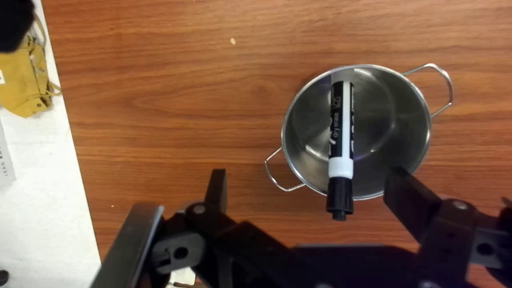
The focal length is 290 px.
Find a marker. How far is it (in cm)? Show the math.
Position in the image: (341, 131)
Edge pixels: (329, 150), (352, 150)
Span in the image = 352 − 329 = 23 px
True span ≈ 1.6 cm
Distance = focal length × true span / span in the image = 290 × 1.6 / 23 = 20.2 cm
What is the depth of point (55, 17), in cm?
29.3
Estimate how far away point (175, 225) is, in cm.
11.1
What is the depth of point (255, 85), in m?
0.276
